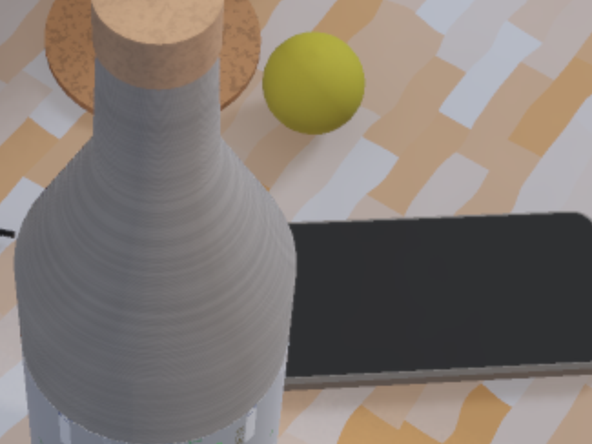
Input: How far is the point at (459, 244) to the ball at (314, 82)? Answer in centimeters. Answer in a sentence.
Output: As the crow flies, the point at (459, 244) to the ball at (314, 82) is 8.2 cm.
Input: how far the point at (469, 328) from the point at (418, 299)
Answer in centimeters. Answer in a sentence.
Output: A string stretched from the point at (469, 328) to the point at (418, 299) would measure 2.2 cm.
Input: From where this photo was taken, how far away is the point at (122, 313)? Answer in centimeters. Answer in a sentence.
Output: The distance from the camera to the point at (122, 313) is 54.0 cm.
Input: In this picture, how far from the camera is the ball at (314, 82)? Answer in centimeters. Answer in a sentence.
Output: From where the picture was taken, the ball at (314, 82) is about 79.5 cm away.
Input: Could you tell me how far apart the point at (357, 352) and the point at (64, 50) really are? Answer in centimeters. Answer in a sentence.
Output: The direct distance between the point at (357, 352) and the point at (64, 50) works out to 17.7 cm.
